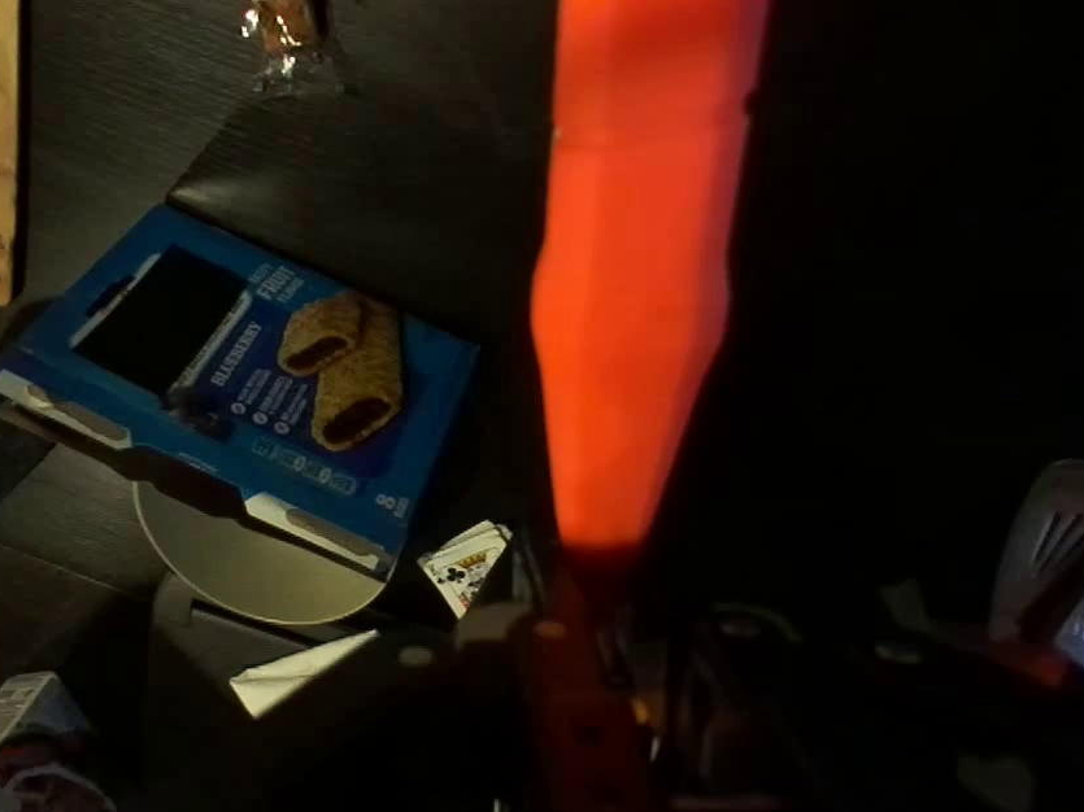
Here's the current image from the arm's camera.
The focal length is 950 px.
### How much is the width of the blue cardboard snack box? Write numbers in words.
Twenty centimetres

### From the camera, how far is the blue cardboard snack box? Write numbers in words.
Forty-seven centimetres

